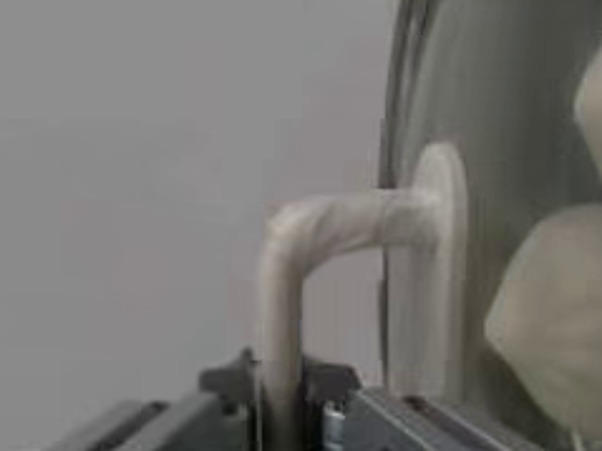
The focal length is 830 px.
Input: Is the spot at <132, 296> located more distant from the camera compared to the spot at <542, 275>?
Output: Yes
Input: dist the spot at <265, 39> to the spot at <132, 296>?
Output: 16 cm
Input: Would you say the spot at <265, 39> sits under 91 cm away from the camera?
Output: Yes
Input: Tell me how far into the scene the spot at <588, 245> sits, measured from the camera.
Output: 26 cm
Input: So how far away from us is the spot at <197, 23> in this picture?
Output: 46 cm
